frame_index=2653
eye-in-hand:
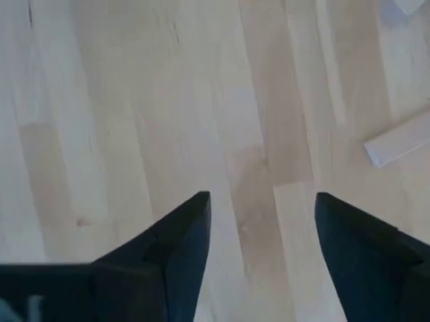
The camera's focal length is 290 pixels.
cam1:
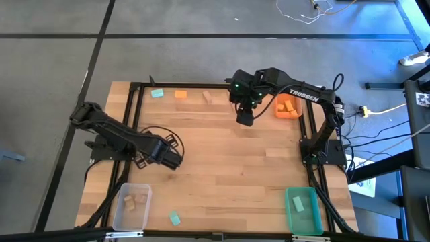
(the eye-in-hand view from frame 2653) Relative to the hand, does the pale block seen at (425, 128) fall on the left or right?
Right.

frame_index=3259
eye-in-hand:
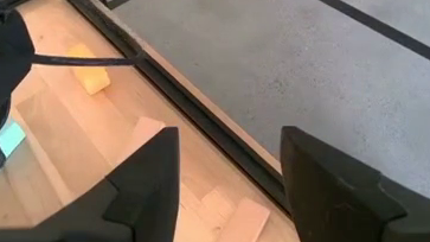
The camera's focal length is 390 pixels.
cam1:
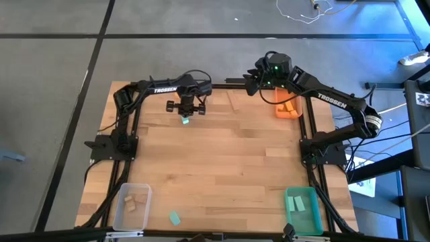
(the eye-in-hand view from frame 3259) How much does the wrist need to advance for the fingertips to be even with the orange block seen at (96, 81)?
36.5 centimetres.

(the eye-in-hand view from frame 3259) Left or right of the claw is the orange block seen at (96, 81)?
Left.

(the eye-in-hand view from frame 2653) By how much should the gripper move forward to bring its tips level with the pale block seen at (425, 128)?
21.0 centimetres.

